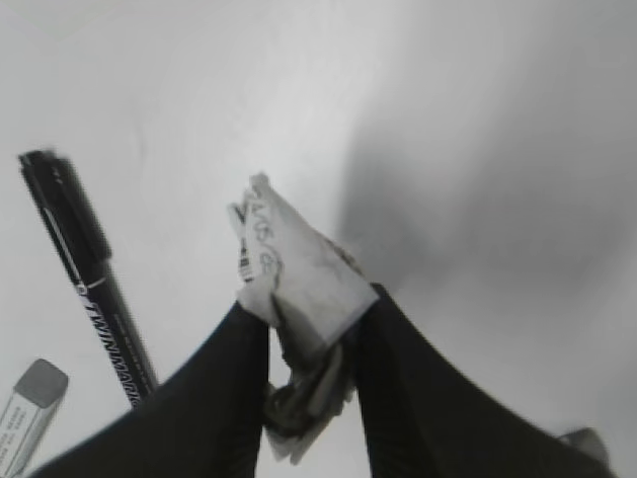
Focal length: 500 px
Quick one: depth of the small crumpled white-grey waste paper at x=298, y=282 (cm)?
Its depth is about 10.3 cm.
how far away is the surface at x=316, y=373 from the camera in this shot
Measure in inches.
Somewhere near 4.1 in.
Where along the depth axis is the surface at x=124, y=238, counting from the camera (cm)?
I'd say 17.7 cm.
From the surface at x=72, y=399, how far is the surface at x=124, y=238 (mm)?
Roughly 78 mm.
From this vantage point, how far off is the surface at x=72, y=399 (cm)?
Depth: 20.6 cm.
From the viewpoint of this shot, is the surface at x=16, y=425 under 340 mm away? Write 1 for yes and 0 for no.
1
